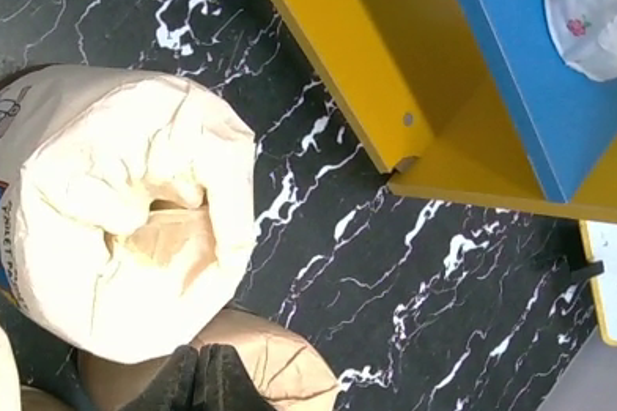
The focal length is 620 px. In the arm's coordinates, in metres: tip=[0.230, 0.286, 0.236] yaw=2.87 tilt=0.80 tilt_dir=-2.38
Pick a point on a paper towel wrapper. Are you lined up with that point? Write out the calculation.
Paper towel wrapper: pixel (96, 185)
Spot straight below the gripper: (81, 277)
Offset right in the image ≈ 0.005 m
Offset up in the image ≈ 0.035 m
Image right, in the arm's axes = (cos(yaw), sin(yaw)) = (cos(2.87), sin(2.87)) = (-0.963, 0.268)
Image up, in the arm's axes = (-sin(yaw), cos(yaw)) = (-0.268, -0.963)
Move = offset right * image right + offset up * image up = 0.005 * (-0.963, 0.268) + 0.035 * (-0.268, -0.963) = (-0.014, -0.032) m
Target = tip + move = (0.230, 0.286) + (-0.014, -0.032) = (0.216, 0.254) m
Length of the move = sqrt((-0.014)^2 + (-0.032)^2) = 0.035 m
Lined up (within 0.02 m)? 0.035 >= 0.02, so no
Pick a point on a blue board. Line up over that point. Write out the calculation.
Blue board: pixel (568, 117)
Spot straight below the gripper: (81, 277)
Offset right in the image ≈ 0.263 m
Offset up in the image ≈ 0.066 m
Image right, in the arm's axes = (cos(yaw), sin(yaw)) = (cos(2.87), sin(2.87)) = (-0.963, 0.268)
Image up, in the arm's axes = (-sin(yaw), cos(yaw)) = (-0.268, -0.963)
Move = offset right * image right + offset up * image up = 0.263 * (-0.963, 0.268) + 0.066 * (-0.268, -0.963) = (-0.271, 0.007) m
Target = tip + move = (0.230, 0.286) + (-0.271, 0.007) = (-0.041, 0.293) m
Length of the move = sqrt((-0.271)^2 + 0.007^2) = 0.271 m
Already lined up (within 0.02 m)? 0.271 >= 0.02, so no
